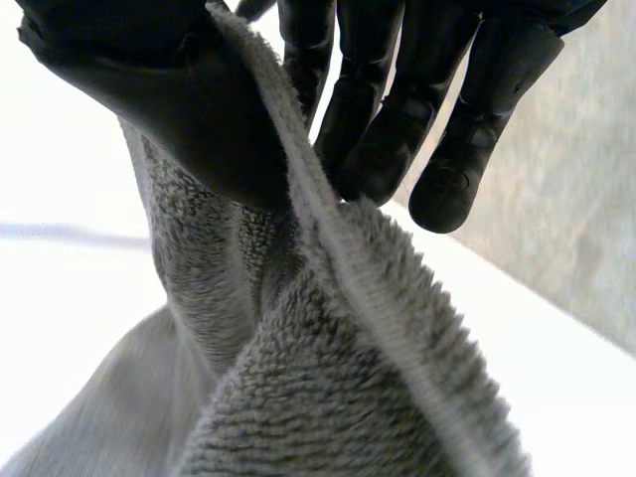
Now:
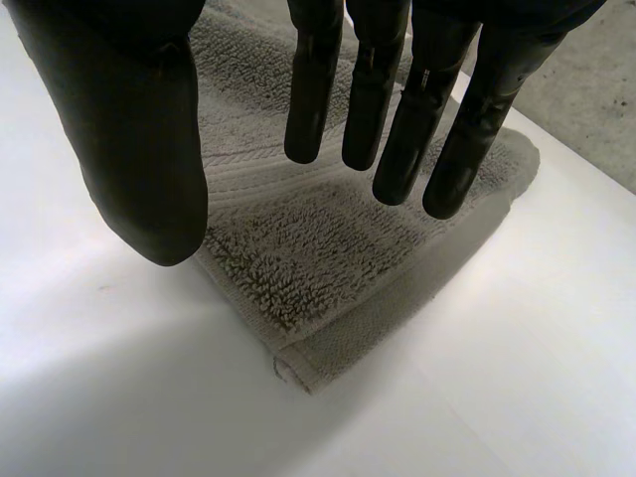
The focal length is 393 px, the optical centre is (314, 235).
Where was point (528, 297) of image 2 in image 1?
out of view
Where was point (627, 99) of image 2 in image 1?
out of view
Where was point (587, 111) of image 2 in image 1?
out of view
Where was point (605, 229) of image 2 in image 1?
out of view
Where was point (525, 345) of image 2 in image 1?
out of view
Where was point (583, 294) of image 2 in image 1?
out of view
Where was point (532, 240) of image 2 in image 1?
out of view
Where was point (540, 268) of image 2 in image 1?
out of view
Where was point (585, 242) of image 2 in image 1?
out of view
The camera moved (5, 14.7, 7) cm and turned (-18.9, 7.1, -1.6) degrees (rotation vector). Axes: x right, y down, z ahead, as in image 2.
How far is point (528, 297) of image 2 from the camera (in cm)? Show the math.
In image 1: out of view, so can't triangulate
Depth by eye ≈ 33.2 cm
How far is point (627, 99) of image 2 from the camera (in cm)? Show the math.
In image 1: out of view, so can't triangulate
Depth by eye ≈ 50.0 cm
